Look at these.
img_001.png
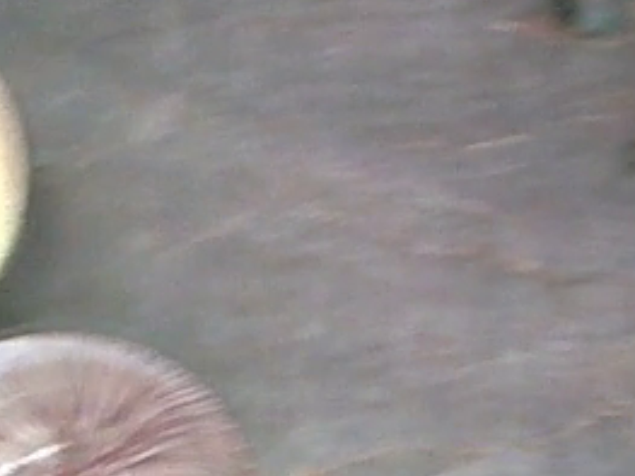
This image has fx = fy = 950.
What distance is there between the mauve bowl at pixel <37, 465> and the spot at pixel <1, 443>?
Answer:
14 mm
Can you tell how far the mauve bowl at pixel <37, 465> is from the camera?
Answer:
320 mm
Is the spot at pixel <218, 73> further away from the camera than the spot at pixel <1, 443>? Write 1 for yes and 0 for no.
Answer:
1
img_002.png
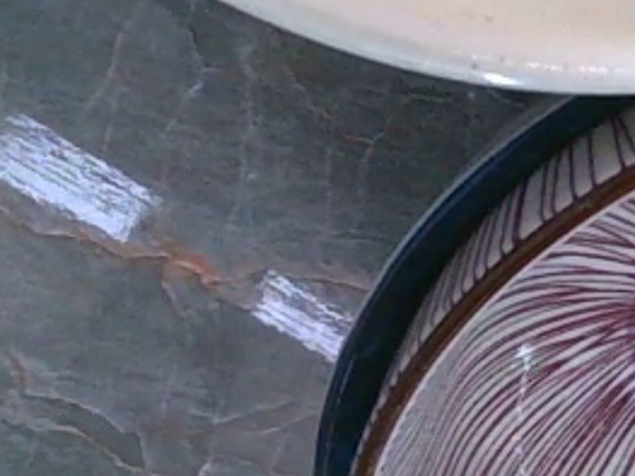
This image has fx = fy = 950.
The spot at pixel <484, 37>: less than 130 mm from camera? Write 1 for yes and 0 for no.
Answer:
1
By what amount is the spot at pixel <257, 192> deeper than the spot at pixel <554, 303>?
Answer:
29 mm
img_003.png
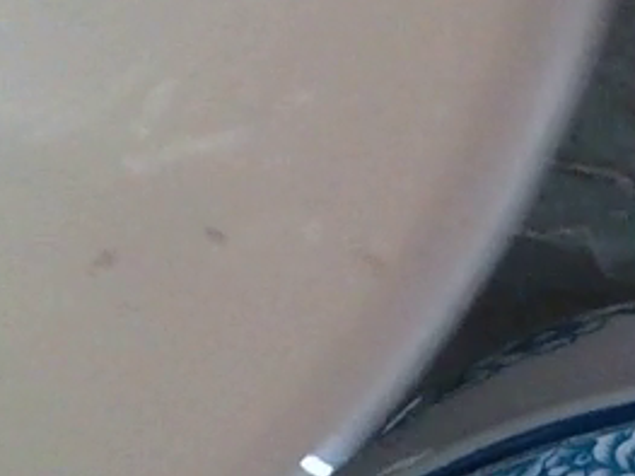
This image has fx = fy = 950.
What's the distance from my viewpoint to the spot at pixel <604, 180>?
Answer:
119 mm
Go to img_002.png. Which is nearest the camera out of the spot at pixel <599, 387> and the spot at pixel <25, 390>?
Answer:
the spot at pixel <599, 387>
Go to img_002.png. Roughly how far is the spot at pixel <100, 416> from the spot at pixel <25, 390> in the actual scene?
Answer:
13 mm
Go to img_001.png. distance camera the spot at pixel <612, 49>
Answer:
403 mm
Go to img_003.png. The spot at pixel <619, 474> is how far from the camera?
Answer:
123 mm
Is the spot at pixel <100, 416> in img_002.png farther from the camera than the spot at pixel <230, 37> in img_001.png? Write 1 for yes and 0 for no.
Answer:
0
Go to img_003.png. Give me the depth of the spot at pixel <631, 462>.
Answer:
122 mm
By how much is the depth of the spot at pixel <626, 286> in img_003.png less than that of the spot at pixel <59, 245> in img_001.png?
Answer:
230 mm
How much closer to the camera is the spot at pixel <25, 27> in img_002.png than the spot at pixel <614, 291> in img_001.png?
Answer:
243 mm
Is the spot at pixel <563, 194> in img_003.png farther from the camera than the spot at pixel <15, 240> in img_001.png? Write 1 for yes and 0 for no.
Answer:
0
